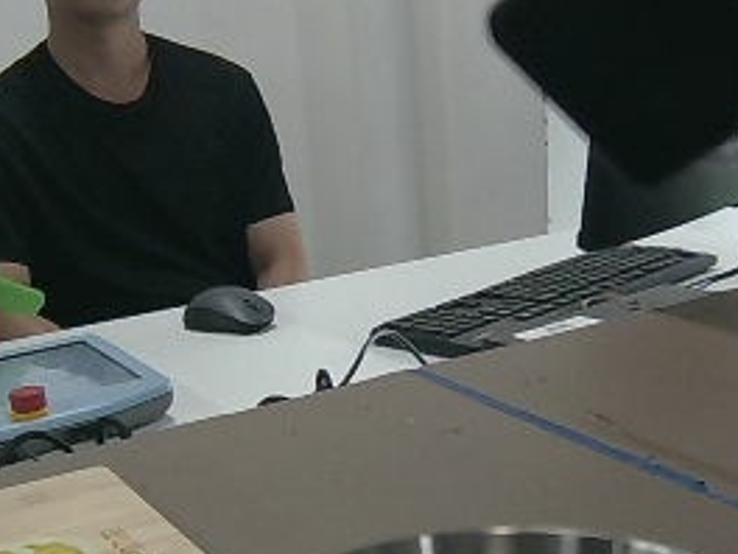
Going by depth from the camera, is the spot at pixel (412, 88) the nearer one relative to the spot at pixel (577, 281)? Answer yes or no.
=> No.
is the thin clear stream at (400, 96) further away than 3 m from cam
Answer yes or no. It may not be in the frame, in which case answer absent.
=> absent
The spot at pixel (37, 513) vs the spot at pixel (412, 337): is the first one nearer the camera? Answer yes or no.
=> Yes.
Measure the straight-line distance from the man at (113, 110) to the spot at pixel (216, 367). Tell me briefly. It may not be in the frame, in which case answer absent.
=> Just about 0.66 m.
